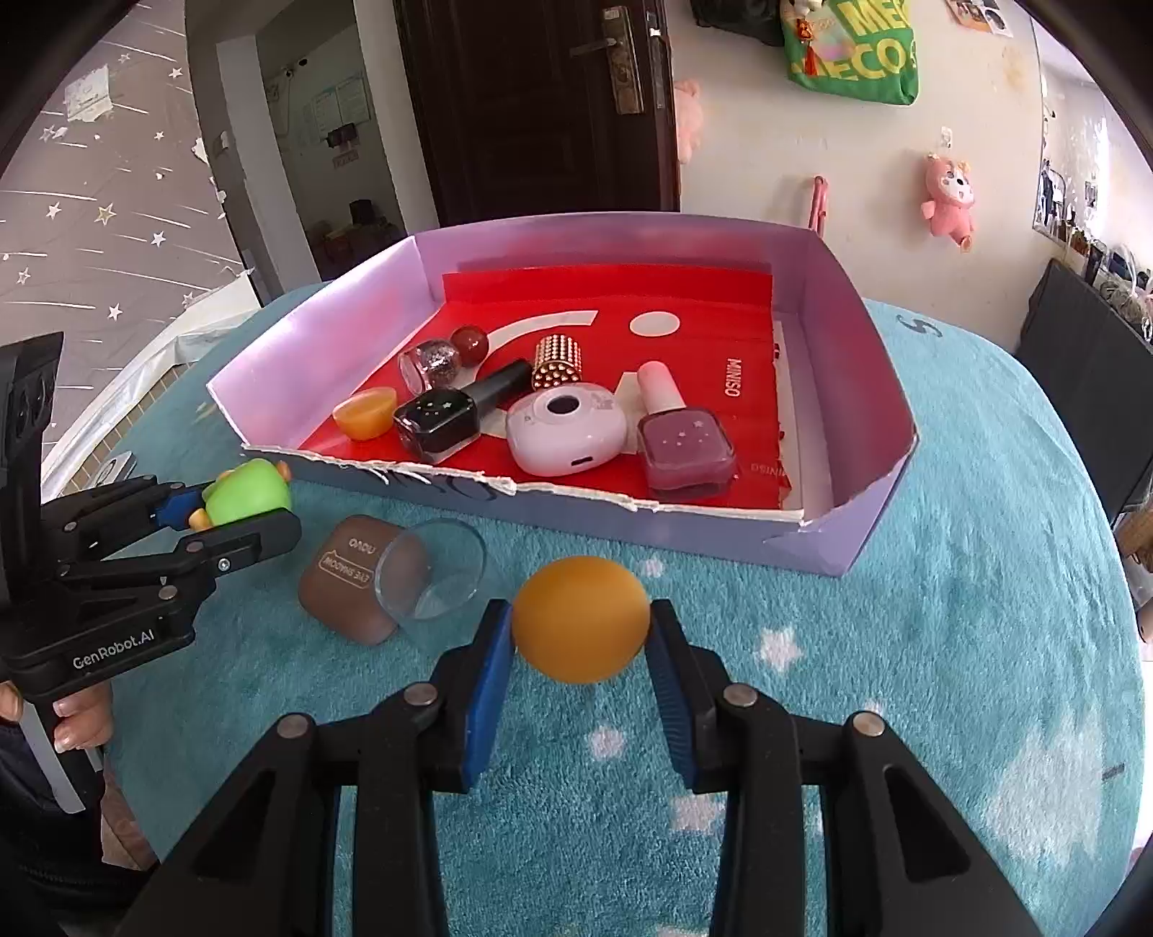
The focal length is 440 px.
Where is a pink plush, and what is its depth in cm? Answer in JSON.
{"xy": [686, 135], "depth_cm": 75.8}
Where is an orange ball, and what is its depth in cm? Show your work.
Pixel: (582, 610)
Edges: (581, 556), (581, 683)
Apparent span = 683 - 556 = 127 px
True span ≈ 3.4 cm
Depth = focal length · true span / apparent span = 440 · 3.4 / 127 = 11.8 cm
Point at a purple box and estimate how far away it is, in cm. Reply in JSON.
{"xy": [850, 427], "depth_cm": 14.6}
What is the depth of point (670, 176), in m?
0.696
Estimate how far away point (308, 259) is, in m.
1.759
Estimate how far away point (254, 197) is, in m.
1.291
